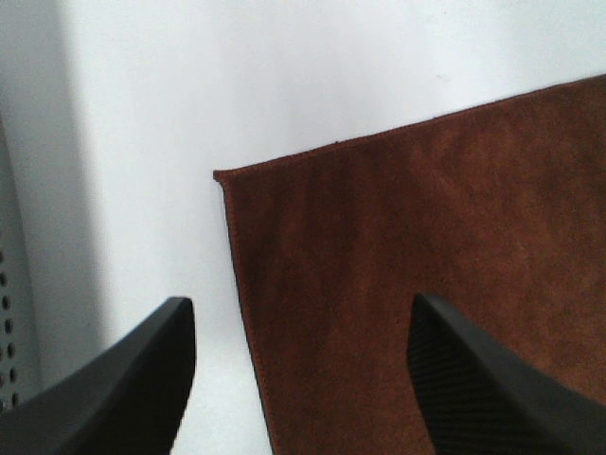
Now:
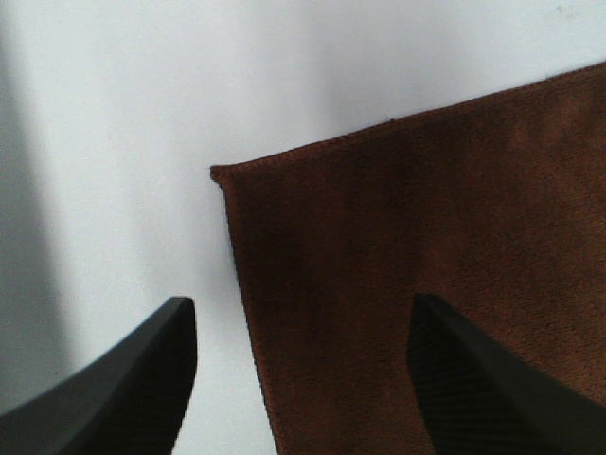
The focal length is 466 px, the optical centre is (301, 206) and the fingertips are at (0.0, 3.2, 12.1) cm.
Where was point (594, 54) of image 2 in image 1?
[461, 105]
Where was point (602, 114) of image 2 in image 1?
[468, 140]
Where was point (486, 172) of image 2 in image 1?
[396, 176]
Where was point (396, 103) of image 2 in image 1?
[338, 128]
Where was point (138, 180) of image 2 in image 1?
[159, 182]
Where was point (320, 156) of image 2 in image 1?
[289, 165]
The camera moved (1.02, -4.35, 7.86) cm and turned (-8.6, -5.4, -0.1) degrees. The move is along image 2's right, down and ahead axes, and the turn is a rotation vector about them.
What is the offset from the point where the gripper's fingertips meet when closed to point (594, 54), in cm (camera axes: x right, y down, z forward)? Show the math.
In image 1: (461, 105)
Lens distortion: small
Without the rotation = (461, 105) rotated by (8.6, 5.4, 0.1) degrees = (521, 23)
Parallax in x = 521 - 594 = -73 px
Pixels from centre = 521 - 301 = 220 px
Depth = (focal length · move right - pixels from centre · move ahead) / parallax = (466 · 1.02 - 220 · 7.86) / (-73) = (475.32 - 1729.2) / (-73) = -1253.88 / (-73) = 17.2 cm
Right of the camera = (x - centre x) · depth / focal length = (594 - 301) · 17.2 / 466 = 10.8 cm
Down from the camera = (y - centre y) · depth / focal length = (54 - 206) · 17.2 / 466 = -5.6 cm
Offset = (right, down, depth) - fingertips = (10.8, -5.6, 17.2) - (0.0, 3.2, 12.1) = (10.8, -8.8, 5.1) cm
Between the fingers? no
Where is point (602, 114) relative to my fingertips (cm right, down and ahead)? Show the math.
In image 1: (468, 140)
Lens distortion: small
Without the rotation = (468, 140) rotated by (8.6, 5.4, 0.1) degrees = (527, 63)
Parallax in x = 527 - 602 = -75 px
Pixels from centre = 527 - 301 = 226 px
Depth = (focal length · move right - pixels from centre · move ahead) / parallax = (466 · 1.02 - 226 · 7.86) / (-75) = (475.32 - 1776.36) / (-75) = -1301.04 / (-75) = 17.3 cm
Right of the camera = (x - centre x) · depth / focal length = (602 - 301) · 17.3 / 466 = 11.2 cm
Down from the camera = (y - centre y) · depth / focal length = (114 - 206) · 17.3 / 466 = -3.4 cm
Offset = (right, down, depth) - fingertips = (11.2, -3.4, 17.3) - (0.0, 3.2, 12.1) = (11.2, -6.6, 5.2) cm
Between the fingers? no
